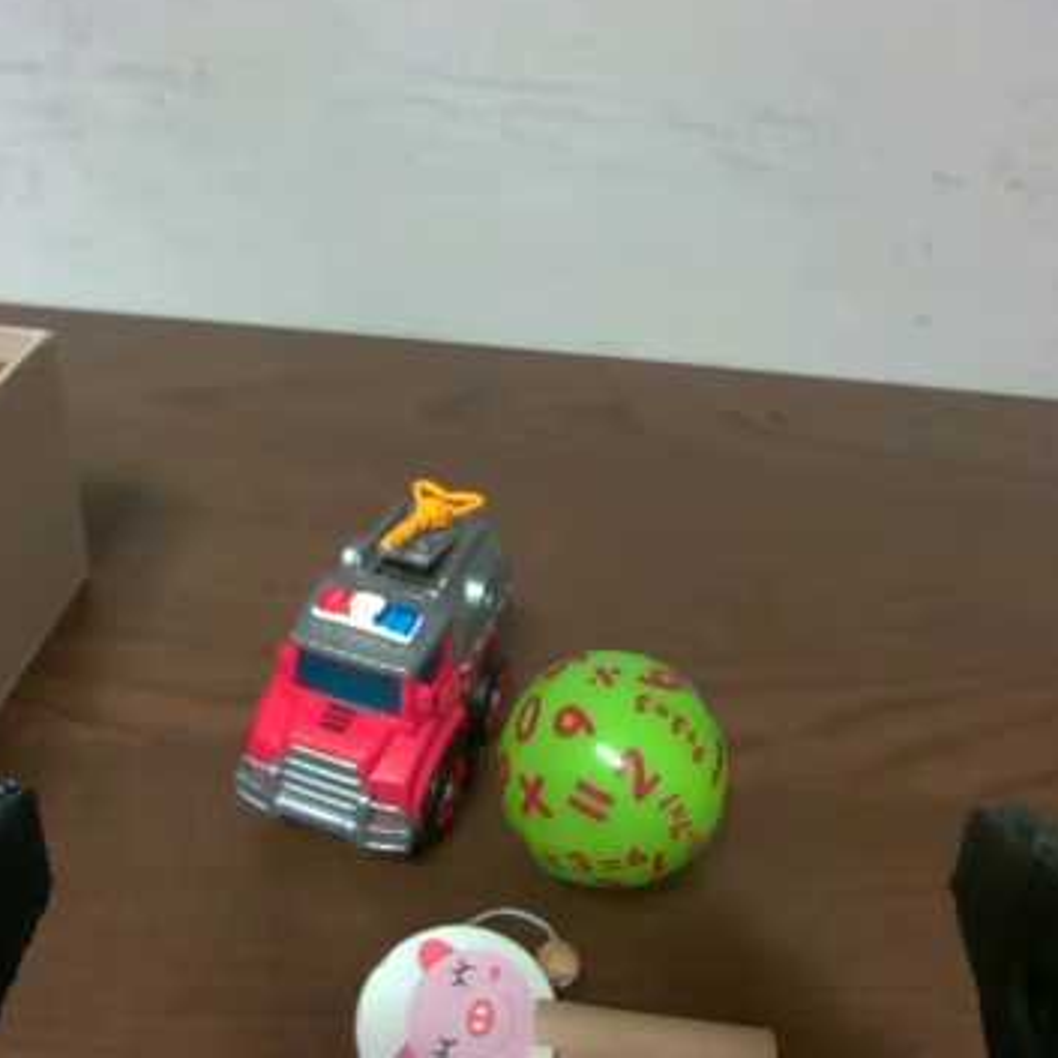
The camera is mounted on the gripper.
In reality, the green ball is 60mm wide.
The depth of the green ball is 252mm.
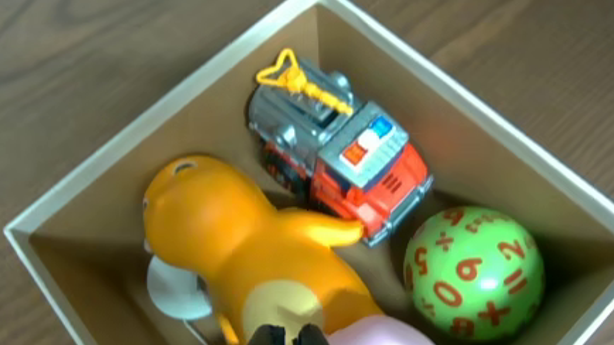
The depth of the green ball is 208mm.
